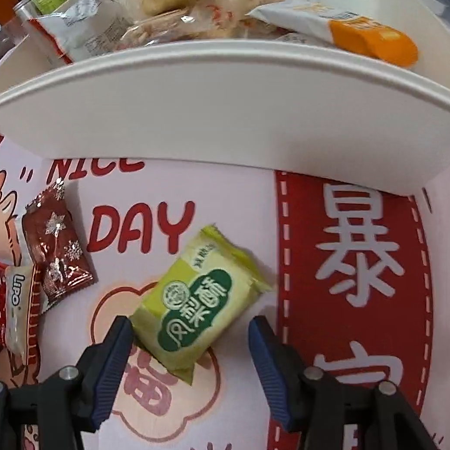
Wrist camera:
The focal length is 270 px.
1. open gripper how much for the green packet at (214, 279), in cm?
3.8 cm
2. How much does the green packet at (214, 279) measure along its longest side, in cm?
6.7 cm
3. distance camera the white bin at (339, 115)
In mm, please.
81 mm
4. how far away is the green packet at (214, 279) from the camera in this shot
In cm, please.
11.9 cm
